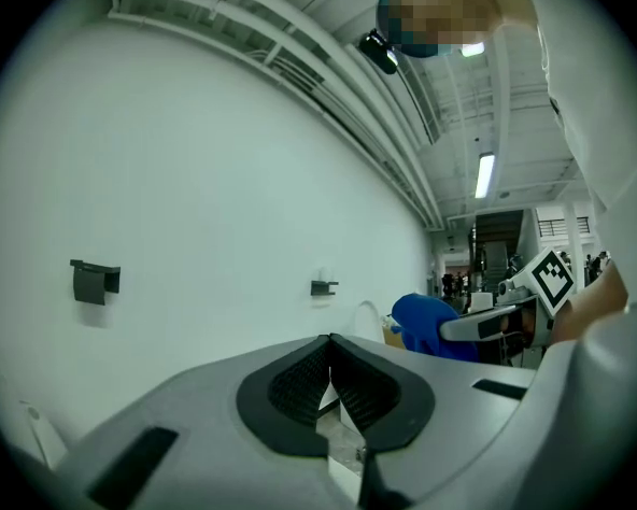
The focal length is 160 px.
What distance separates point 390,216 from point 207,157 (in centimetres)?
202.2

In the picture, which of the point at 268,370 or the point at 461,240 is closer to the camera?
the point at 268,370

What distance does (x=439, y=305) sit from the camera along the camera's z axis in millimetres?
188

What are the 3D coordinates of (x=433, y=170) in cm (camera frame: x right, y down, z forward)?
(179.1, -133.4, 207.2)

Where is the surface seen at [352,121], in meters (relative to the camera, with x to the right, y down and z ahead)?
(0.314, -1.273, 1.273)

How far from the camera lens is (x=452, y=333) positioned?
0.508 feet

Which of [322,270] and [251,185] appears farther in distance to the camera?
[322,270]

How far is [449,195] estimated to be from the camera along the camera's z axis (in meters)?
2.603

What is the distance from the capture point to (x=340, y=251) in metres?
1.245

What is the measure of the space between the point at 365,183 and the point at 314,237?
994 millimetres

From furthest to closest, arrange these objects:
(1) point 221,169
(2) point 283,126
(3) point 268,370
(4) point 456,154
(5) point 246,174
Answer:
(4) point 456,154 > (2) point 283,126 > (5) point 246,174 > (1) point 221,169 > (3) point 268,370

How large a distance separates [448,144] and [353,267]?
202.9cm

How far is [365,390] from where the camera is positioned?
0.214ft

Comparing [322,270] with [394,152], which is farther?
[394,152]

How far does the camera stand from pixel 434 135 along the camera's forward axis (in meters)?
1.234

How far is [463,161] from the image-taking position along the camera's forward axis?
1.674 m

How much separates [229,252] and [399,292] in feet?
7.012

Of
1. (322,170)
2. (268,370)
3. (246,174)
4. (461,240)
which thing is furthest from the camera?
(461,240)

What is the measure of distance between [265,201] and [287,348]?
858 mm

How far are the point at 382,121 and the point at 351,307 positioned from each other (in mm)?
1686

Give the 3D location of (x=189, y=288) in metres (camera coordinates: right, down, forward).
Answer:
(-0.526, 0.138, 0.564)

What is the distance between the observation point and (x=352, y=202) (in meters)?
1.405

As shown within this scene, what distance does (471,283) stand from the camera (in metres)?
3.715
